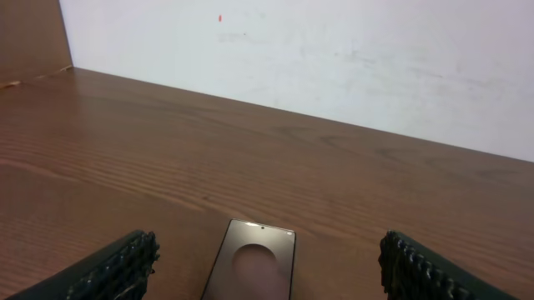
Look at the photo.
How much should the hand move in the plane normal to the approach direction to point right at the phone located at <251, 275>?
left by 16mm, down by 150mm
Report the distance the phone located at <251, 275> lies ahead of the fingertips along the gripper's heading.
roughly 109mm
